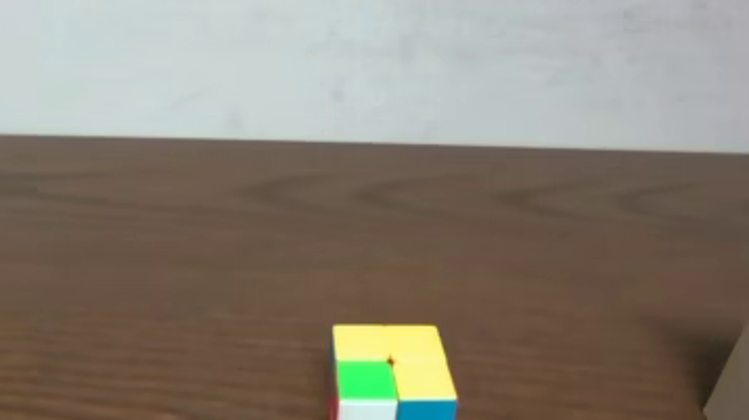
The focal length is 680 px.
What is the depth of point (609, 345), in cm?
39.0
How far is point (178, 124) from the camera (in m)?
0.61
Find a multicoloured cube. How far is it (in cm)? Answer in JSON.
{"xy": [396, 404], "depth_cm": 27.9}
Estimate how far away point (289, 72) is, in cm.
58.4
